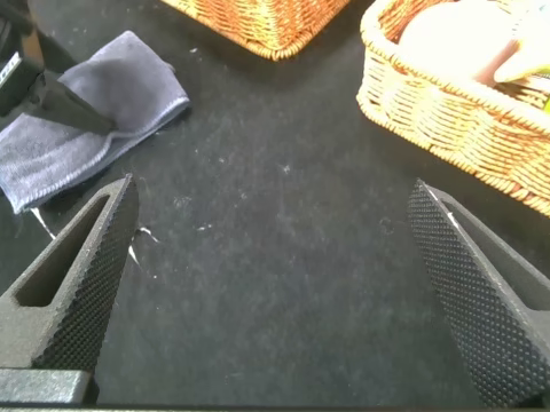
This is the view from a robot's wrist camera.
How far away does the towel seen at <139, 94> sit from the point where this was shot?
30.1 cm.
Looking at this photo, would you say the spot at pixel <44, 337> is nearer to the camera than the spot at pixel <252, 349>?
Yes.
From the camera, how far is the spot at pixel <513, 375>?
7.5 cm.
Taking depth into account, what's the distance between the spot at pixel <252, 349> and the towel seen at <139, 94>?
21.9 cm.
